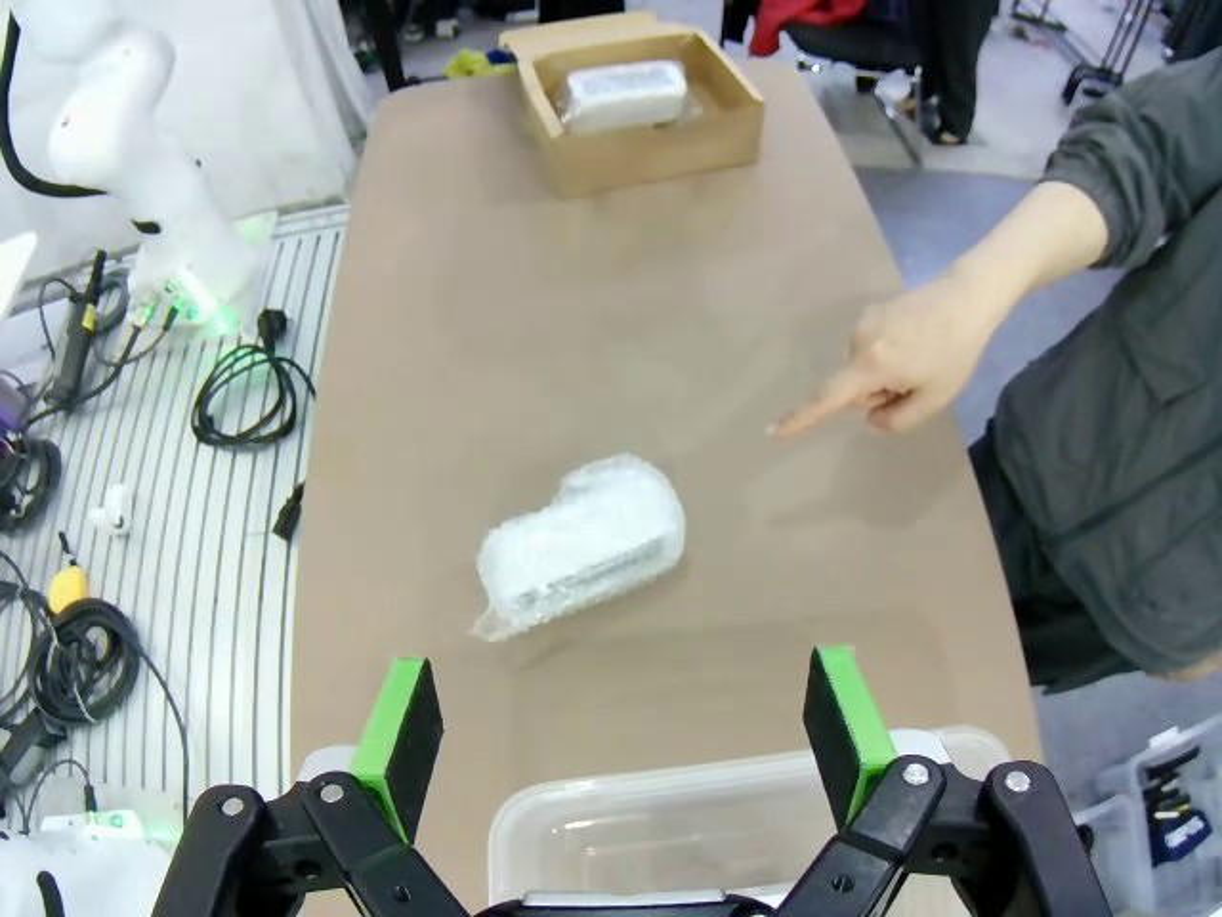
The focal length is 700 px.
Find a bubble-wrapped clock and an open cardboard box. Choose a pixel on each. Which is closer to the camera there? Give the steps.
Bubble-wrapped clock: at (583, 543), depth ~ 46.8 cm
Open cardboard box: at (707, 138), depth ~ 70.3 cm
Depths: 46.8 < 70.3
Answer: bubble-wrapped clock
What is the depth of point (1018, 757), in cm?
45.7
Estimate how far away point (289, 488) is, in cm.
73.3
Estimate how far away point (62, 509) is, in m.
0.725
